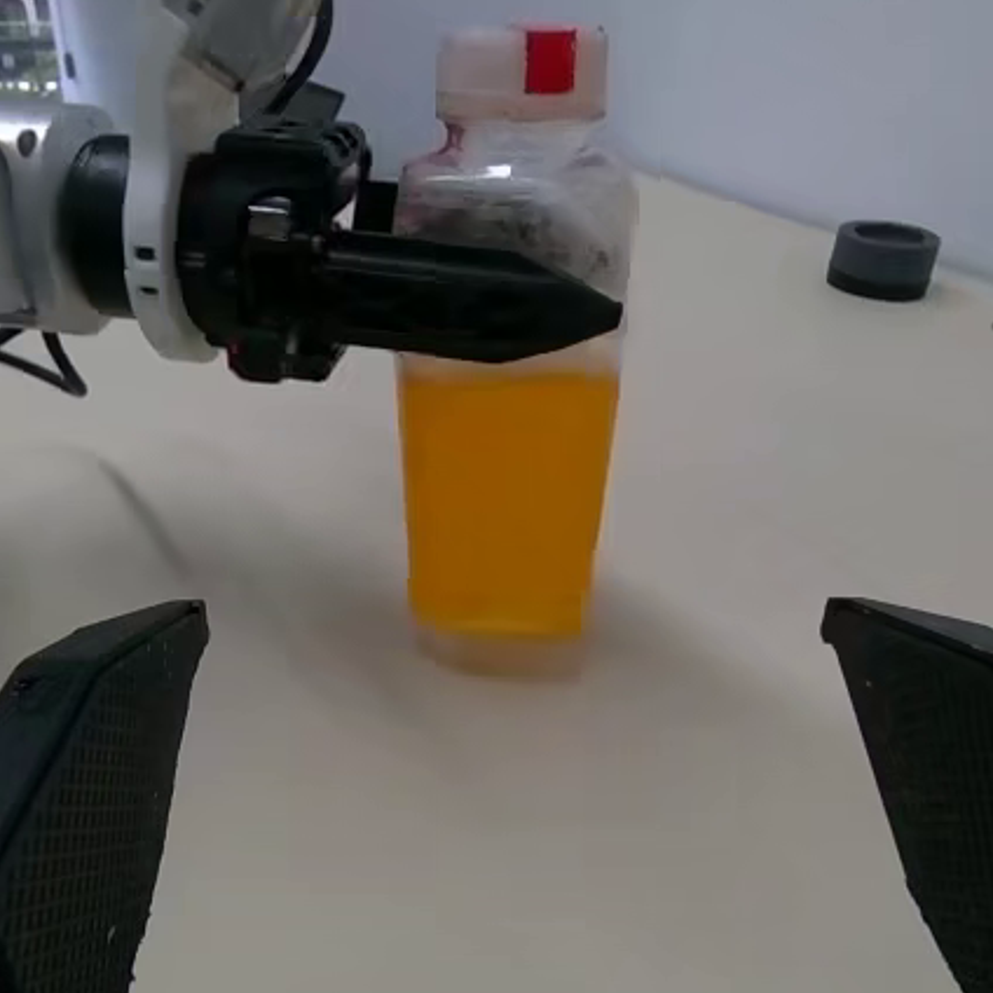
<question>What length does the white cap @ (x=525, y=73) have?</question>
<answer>Probably 43mm.</answer>
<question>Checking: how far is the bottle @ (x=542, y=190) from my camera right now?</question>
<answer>Close to 227mm.</answer>
